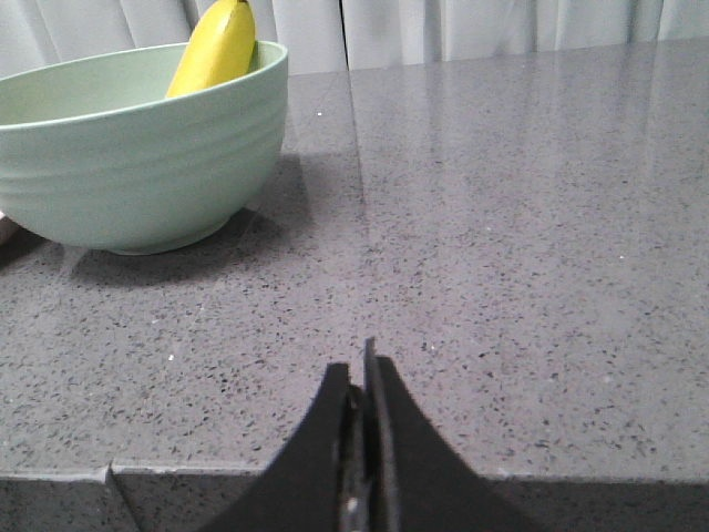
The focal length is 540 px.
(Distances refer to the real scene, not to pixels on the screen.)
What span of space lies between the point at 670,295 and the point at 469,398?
0.110 metres

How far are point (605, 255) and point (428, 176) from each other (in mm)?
146

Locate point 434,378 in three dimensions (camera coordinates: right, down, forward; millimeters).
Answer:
(33, 49, 214)

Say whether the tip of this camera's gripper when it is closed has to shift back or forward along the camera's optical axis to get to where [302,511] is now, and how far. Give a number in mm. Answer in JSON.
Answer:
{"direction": "back", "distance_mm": 52}

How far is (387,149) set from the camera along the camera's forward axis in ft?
1.480

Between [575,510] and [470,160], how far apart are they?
0.278 m

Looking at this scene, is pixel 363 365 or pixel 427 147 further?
pixel 427 147

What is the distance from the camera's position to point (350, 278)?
0.283 metres

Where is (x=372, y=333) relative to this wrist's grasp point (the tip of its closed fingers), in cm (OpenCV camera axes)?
(0.7, 0.3, 12.5)

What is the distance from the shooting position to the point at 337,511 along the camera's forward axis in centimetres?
6.5

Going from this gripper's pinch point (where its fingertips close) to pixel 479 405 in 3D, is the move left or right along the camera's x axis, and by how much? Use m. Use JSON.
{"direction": "right", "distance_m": 0.044}

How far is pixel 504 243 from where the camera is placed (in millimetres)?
296

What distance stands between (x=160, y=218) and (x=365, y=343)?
129mm

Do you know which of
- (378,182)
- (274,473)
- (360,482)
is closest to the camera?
(274,473)

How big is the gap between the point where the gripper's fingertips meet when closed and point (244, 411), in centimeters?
10.7

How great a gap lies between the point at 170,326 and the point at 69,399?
5.3 cm

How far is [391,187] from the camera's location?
0.379m

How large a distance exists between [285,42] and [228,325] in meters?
0.568

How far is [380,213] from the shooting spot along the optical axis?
346 mm

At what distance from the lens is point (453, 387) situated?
20.9cm

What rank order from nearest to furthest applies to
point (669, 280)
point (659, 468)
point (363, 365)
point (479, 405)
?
point (659, 468), point (479, 405), point (363, 365), point (669, 280)

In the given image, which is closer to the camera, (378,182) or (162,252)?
(162,252)

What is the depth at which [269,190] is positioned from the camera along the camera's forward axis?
1.314ft

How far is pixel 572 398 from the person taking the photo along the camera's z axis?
0.648 ft

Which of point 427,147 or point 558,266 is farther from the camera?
point 427,147

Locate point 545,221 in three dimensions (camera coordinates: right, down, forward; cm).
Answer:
(11.1, -1.8, 31.3)

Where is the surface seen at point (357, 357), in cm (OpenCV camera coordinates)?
(0.3, 4.4, 22.9)
